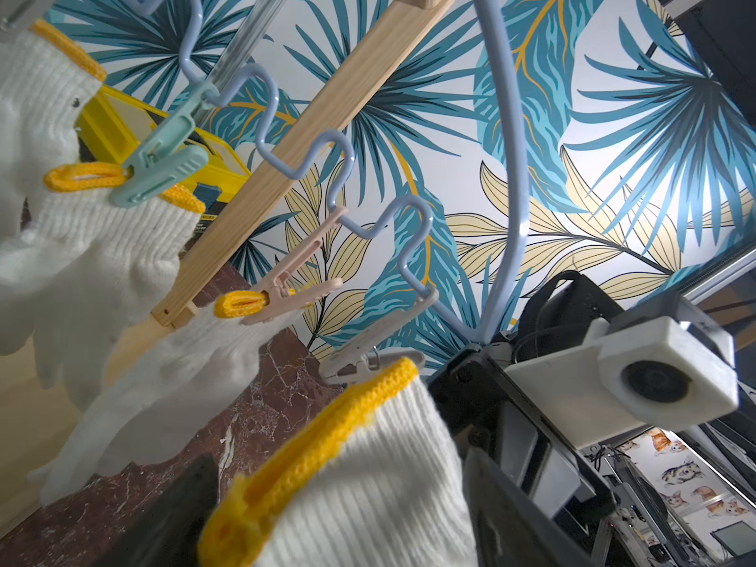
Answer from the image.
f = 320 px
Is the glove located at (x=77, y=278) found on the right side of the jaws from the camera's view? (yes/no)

No.

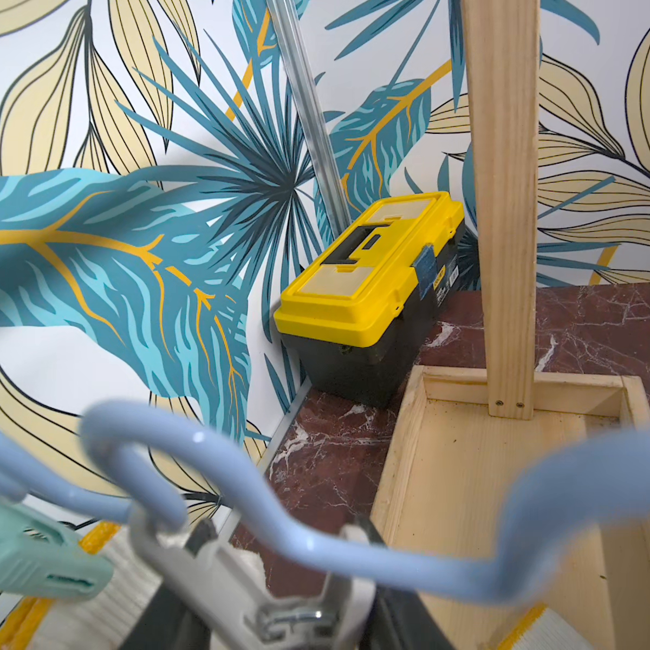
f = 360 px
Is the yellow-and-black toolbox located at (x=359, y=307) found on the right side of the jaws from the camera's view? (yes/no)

Yes.

